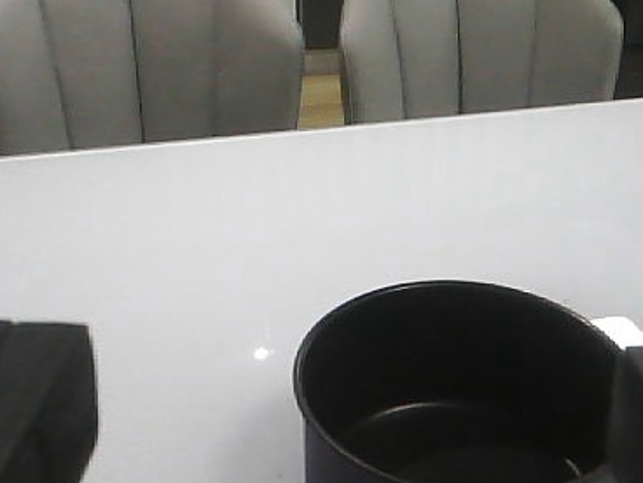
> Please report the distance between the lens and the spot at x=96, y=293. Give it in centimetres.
Roughly 65.8cm from the viewpoint.
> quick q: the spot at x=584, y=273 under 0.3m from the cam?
no
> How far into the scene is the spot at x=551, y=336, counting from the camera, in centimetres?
Its depth is about 46.9cm.
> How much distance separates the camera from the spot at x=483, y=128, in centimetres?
94.9cm.
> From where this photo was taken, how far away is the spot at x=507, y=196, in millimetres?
796mm.
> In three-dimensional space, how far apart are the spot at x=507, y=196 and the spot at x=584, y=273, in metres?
approx 0.143m
